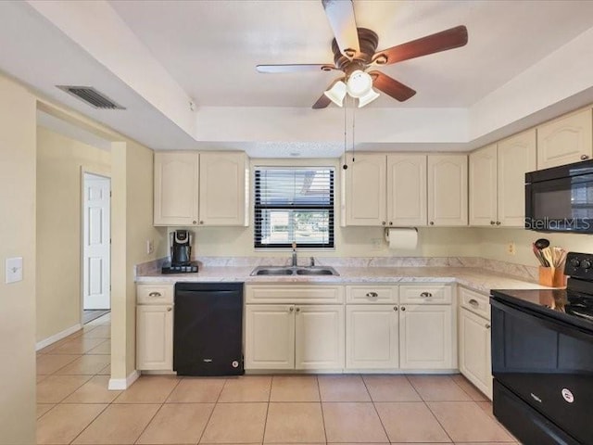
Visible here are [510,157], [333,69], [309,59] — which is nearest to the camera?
[333,69]

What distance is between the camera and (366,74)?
1.50m

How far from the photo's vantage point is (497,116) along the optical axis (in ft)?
7.54

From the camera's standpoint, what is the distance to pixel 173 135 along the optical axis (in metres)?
2.51

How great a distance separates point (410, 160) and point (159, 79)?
2.30 metres

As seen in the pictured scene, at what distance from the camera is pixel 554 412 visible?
1.55 metres

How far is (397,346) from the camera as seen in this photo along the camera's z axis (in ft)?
8.75

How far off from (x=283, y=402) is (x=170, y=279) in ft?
4.55

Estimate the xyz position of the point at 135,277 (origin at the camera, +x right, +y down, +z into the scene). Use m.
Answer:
(-1.42, 0.49, 2.66)

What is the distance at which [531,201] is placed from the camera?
212cm

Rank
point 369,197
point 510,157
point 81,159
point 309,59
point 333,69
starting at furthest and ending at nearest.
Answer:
point 81,159, point 369,197, point 510,157, point 309,59, point 333,69

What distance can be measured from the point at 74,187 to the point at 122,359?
2331mm

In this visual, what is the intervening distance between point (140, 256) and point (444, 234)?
10.2 feet

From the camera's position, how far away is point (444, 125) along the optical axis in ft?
8.78

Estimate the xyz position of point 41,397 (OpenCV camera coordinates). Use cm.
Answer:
(-201, 137, 237)

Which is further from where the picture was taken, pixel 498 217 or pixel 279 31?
pixel 498 217

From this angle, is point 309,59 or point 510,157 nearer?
point 309,59

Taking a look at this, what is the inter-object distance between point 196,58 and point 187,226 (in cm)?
182

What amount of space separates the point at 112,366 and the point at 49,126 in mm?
1984

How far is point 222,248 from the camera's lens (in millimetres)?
3320

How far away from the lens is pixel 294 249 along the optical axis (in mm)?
3252

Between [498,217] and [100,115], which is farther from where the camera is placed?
[498,217]

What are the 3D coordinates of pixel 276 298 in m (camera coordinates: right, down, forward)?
(-0.18, 0.67, 2.69)
